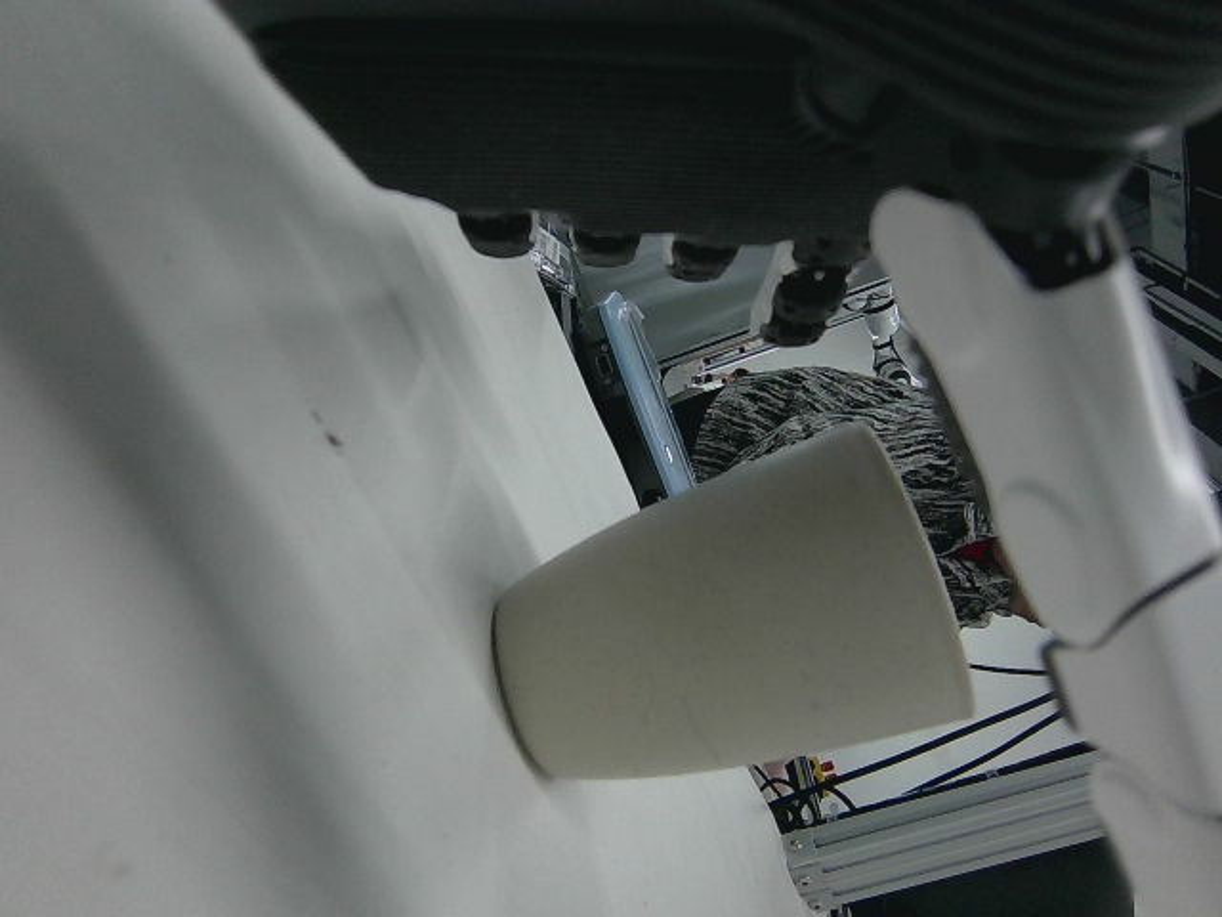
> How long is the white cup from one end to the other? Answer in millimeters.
about 106 mm
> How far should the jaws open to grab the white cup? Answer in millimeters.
about 66 mm
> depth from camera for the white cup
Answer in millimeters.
about 197 mm
